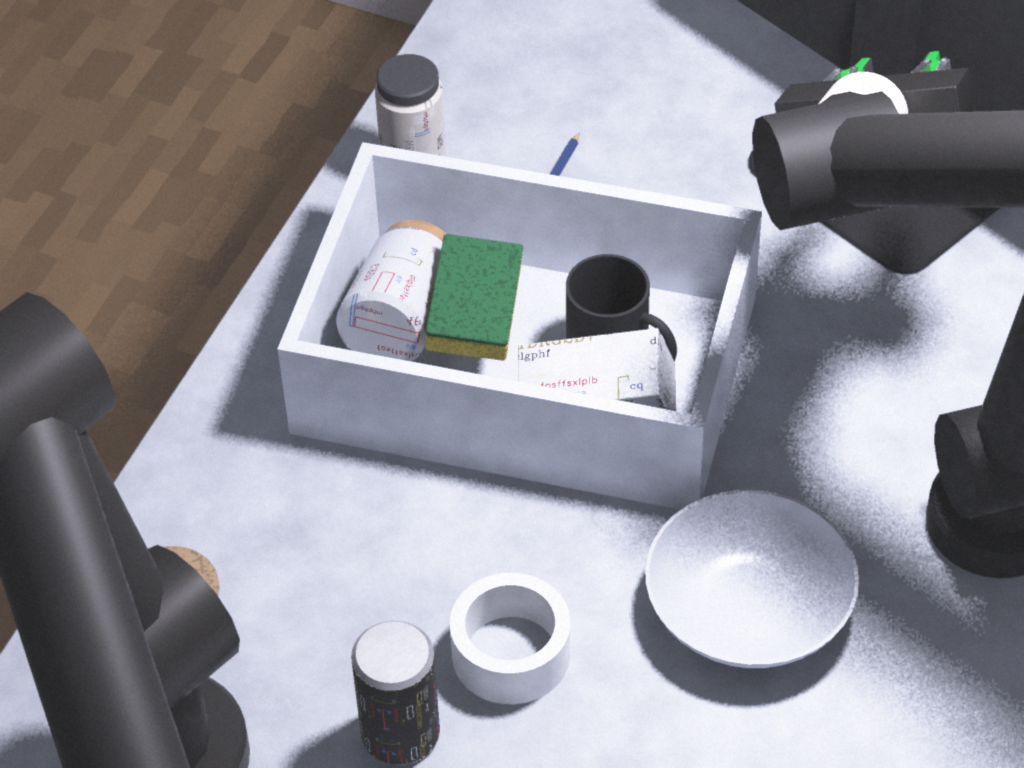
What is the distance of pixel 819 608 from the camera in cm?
220.8

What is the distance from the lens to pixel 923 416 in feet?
7.717

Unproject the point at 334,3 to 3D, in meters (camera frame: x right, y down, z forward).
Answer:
(-0.270, -0.578, 3.926)

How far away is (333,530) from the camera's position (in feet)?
7.496

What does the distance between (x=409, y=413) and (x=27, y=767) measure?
450 millimetres

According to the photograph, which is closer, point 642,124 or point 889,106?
point 889,106

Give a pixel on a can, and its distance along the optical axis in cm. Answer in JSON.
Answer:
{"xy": [396, 692], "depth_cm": 204.2}

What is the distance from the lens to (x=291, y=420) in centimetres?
233.8

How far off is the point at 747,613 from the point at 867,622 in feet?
0.337

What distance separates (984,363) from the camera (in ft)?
7.842

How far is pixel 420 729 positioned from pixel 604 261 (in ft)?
1.615

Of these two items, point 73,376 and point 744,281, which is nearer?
point 73,376

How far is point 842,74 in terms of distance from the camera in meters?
2.228

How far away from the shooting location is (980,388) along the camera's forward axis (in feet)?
7.781

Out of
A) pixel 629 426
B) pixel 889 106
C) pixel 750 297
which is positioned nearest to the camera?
pixel 889 106

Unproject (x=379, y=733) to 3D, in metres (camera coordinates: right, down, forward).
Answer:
(-0.107, 0.283, 2.095)

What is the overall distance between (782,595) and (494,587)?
25.1 cm

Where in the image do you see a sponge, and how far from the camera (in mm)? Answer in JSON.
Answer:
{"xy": [474, 297], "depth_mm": 2305}

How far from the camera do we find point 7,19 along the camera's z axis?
12.857ft
